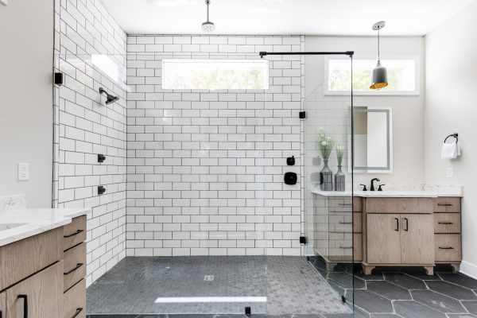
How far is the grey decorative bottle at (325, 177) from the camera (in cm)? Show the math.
Edges: (326, 159), (326, 190)
Physical size ≈ 30.8 cm
Size in the image = 190 - 159 = 31 px
Focal length ≈ 280 px
Distance from the camera = focal length · physical size / size in the image = 280 · 30.8 / 31 = 278.2 cm
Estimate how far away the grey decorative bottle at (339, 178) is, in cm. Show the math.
Edges: (339, 165), (339, 191)
Physical size ≈ 23.0 cm
Size in the image = 191 - 165 = 26 px
Distance from the camera = focal length · physical size / size in the image = 280 · 23.0 / 26 = 247.7 cm
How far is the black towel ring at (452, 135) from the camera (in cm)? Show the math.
Edges: (444, 138), (458, 138)
Physical size ≈ 15.5 cm
Size in the image = 458 - 444 = 14 px
Distance from the camera = focal length · physical size / size in the image = 280 · 15.5 / 14 = 310.0 cm
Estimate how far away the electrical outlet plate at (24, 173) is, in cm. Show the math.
Edges: (23, 162), (23, 181)
Physical size ≈ 12.1 cm
Size in the image = 181 - 162 = 19 px
Distance from the camera = focal length · physical size / size in the image = 280 · 12.1 / 19 = 178.3 cm
